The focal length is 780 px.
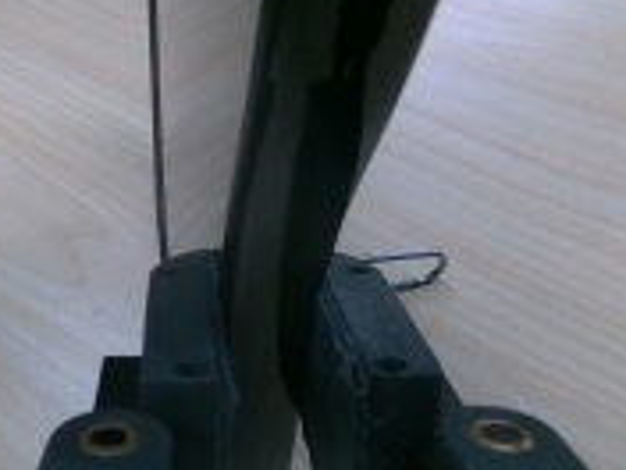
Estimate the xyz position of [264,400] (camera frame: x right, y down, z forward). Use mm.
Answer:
(-6, 21, 96)

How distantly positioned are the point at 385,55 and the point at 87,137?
25.7 centimetres

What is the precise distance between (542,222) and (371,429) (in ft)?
0.646

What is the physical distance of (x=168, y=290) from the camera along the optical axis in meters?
0.094

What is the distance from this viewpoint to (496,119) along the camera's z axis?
11.71 inches

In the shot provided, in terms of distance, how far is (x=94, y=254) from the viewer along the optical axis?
25.9cm

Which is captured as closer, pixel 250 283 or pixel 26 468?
pixel 250 283

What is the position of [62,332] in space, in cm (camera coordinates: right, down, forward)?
(-8.0, 3.1, 23.6)

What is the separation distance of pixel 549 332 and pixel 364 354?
0.164 metres

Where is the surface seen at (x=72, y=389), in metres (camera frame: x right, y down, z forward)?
(-0.071, 0.046, 0.221)

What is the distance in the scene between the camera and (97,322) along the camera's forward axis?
238 mm

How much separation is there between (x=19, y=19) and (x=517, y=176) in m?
0.248

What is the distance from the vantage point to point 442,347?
230 millimetres

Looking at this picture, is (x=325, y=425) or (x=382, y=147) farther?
(x=382, y=147)

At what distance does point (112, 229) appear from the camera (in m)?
0.267

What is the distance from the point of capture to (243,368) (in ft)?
0.305

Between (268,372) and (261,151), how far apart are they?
1.22 inches

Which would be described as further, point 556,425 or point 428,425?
point 556,425

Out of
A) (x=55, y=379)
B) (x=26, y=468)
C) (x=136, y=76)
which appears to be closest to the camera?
(x=26, y=468)

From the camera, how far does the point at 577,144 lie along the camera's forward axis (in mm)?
286

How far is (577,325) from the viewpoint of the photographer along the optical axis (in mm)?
234

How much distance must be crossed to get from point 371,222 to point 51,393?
0.118 metres

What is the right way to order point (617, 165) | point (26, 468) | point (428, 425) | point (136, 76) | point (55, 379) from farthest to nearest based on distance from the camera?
point (136, 76) → point (617, 165) → point (55, 379) → point (26, 468) → point (428, 425)
